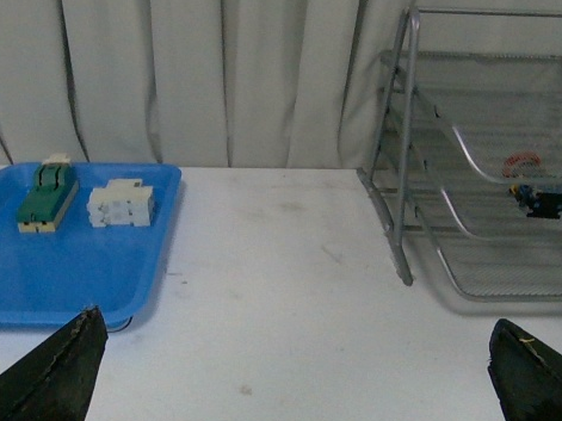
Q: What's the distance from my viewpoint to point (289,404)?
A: ~15.4 inches.
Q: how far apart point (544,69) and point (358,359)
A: ~20.4 inches.
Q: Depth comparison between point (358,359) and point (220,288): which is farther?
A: Point (220,288).
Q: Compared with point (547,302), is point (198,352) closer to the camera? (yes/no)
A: Yes.
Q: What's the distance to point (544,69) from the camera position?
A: ~27.4 inches.
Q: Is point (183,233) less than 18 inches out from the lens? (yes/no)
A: No.
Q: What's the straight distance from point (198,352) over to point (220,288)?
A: ~3.7 inches.
